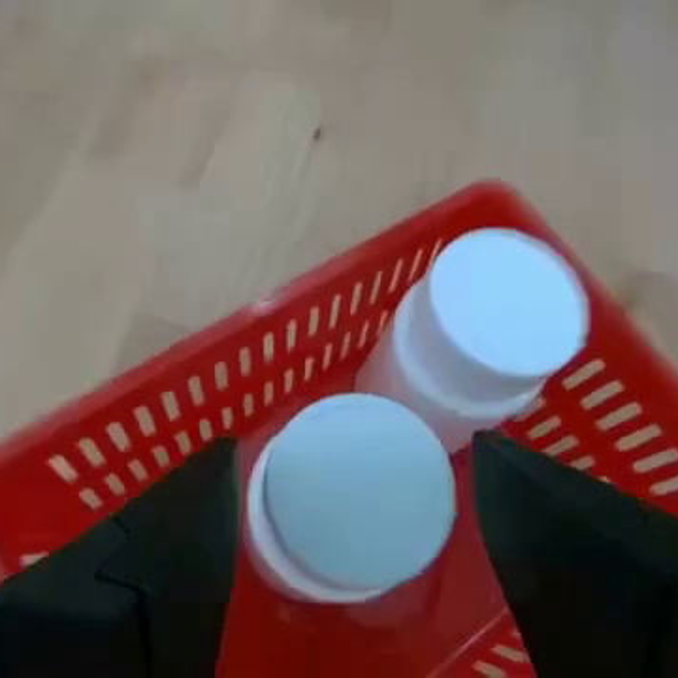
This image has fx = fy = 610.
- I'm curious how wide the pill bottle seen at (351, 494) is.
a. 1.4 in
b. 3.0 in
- a.
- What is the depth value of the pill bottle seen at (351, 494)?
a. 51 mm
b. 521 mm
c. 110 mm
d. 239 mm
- c.
